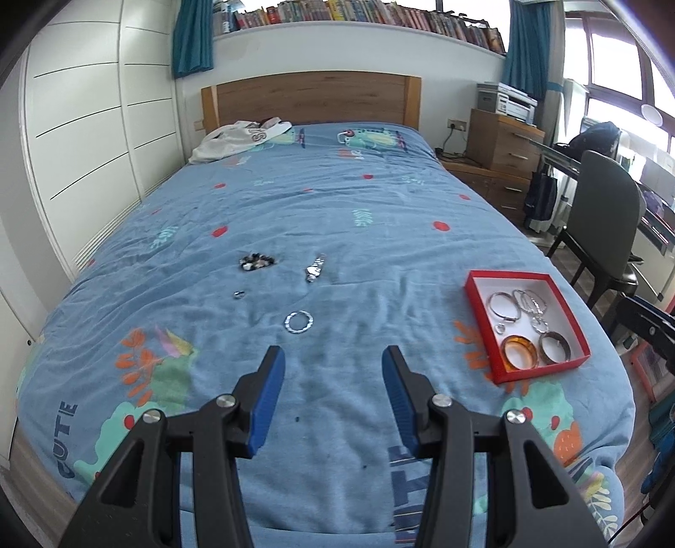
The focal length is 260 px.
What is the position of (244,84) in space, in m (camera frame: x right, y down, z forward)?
(-0.629, -1.401, 1.335)

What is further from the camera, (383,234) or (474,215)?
(474,215)

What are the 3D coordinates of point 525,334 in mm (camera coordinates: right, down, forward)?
(326, 87, 349)

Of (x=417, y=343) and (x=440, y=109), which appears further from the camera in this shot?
(x=440, y=109)

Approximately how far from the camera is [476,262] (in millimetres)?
491

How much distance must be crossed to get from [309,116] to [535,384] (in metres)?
1.859

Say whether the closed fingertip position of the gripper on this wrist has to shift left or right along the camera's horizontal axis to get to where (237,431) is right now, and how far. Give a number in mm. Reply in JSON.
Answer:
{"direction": "left", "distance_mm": 29}

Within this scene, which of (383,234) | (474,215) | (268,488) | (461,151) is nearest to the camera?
(268,488)

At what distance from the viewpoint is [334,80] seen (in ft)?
4.473

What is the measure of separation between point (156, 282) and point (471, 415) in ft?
1.817

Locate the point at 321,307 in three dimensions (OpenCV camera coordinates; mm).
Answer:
(-20, 36, 401)

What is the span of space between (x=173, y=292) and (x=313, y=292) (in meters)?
0.269

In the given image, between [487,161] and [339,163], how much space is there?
1223mm

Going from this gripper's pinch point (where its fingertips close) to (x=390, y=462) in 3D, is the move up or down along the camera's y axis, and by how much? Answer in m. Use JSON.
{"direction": "down", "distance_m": 0.163}

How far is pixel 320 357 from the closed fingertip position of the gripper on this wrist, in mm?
217

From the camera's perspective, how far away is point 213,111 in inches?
56.13

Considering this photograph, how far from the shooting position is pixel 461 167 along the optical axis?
1.468 m

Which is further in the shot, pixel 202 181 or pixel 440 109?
pixel 440 109

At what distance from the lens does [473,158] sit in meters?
1.631

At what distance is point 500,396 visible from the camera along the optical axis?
277mm

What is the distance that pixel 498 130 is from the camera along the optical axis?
1.255m

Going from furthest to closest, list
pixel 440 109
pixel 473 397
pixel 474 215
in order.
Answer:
pixel 440 109
pixel 474 215
pixel 473 397

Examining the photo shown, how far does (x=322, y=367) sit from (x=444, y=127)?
2031mm

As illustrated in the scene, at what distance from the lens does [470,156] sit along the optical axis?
1.659 metres

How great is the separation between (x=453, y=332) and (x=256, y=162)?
1099 mm

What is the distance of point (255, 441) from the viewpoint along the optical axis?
6.6cm

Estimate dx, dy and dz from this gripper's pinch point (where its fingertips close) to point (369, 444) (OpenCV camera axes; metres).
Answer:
(0.040, 0.145, 0.119)
